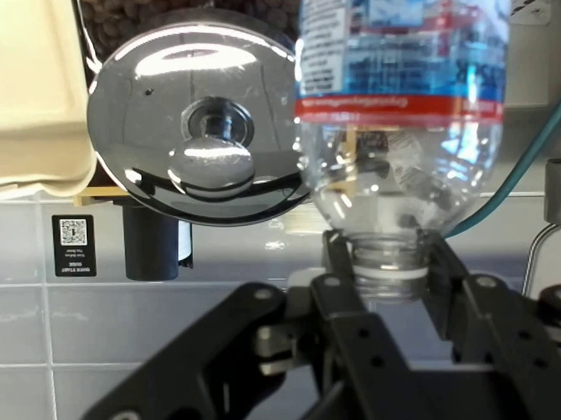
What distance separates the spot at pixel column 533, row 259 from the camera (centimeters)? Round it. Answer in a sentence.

The camera sees the spot at pixel column 533, row 259 at a depth of 37 centimeters.

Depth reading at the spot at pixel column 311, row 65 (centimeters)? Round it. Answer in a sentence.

From the lens, the spot at pixel column 311, row 65 is about 14 centimeters away.

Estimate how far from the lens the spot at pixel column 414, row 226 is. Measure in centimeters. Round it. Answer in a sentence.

The z-distance from the camera to the spot at pixel column 414, row 226 is 14 centimeters.

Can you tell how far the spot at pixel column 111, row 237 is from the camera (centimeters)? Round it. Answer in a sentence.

The camera sees the spot at pixel column 111, row 237 at a depth of 56 centimeters.

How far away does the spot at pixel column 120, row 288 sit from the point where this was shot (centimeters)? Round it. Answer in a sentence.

The estimated depth of the spot at pixel column 120, row 288 from the camera is 57 centimeters.

